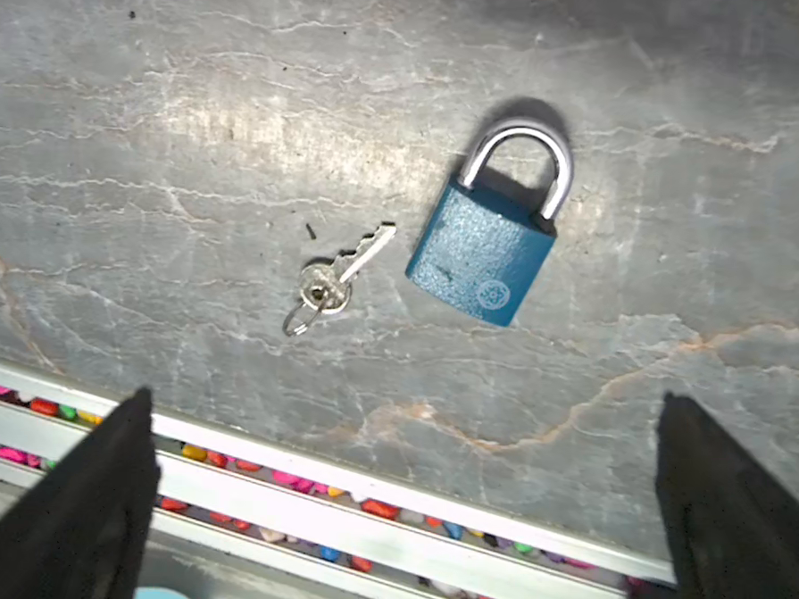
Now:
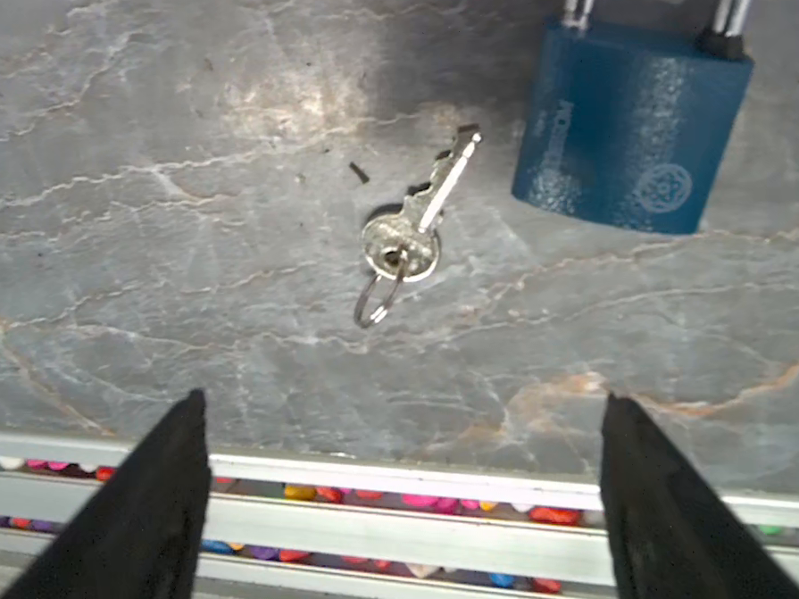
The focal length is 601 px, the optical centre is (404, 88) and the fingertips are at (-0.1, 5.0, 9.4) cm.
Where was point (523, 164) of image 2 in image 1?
[416, 256]
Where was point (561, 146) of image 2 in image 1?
[441, 253]
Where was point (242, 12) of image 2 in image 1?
[264, 109]
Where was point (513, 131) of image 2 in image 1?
[414, 234]
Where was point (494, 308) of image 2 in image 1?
[375, 345]
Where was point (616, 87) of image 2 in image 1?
[479, 228]
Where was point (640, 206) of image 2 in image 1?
[477, 302]
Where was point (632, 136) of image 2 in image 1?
[481, 259]
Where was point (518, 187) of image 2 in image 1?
[409, 270]
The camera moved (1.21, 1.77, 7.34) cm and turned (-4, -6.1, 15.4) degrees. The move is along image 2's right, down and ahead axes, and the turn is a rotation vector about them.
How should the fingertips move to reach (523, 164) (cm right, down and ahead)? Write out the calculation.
Match in image 1: (416, 256)
Lens distortion: small, but non-square pixels can throw off triangulation
Depth by eye: about 12.0 cm
Right of the camera = (x - centre x) * depth / focal length = (523 - 404) * 12.0 / 601 = 2.4 cm
Down from the camera = (y - centre y) * depth / focal length = (164 - 88) * 12.0 / 601 = 1.5 cm
From the fingertips = (right, down, depth) - fingertips = (2.4, 1.5, 12.0) - (-0.1, 5.0, 9.4) = (2.5, -3.5, 2.6) cm
Would the fingertips close on that exact spot? no
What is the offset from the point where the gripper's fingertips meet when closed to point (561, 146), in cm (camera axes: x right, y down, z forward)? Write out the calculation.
Match in image 1: (441, 253)
Lens distortion: small, but non-square pixels can throw off triangulation
Depth by eye: about 11.5 cm
Right of the camera = (x - centre x) * depth / focal length = (561 - 404) * 11.5 / 601 = 3.0 cm
Down from the camera = (y - centre y) * depth / focal length = (146 - 88) * 11.5 / 601 = 1.1 cm
From the fingertips = (right, down, depth) - fingertips = (3.0, 1.1, 11.5) - (-0.1, 5.0, 9.4) = (3.1, -3.9, 2.1) cm
Would the fingertips close on that exact spot? no
